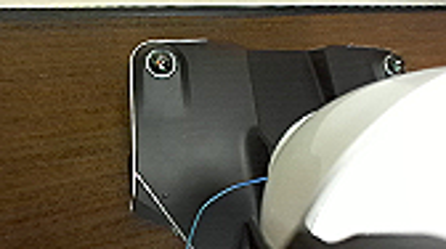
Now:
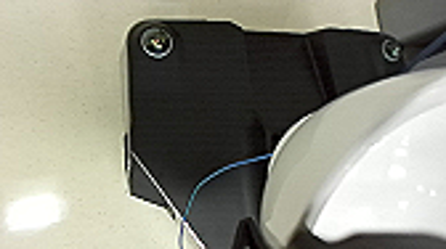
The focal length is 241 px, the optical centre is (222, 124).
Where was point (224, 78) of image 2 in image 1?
[226, 96]
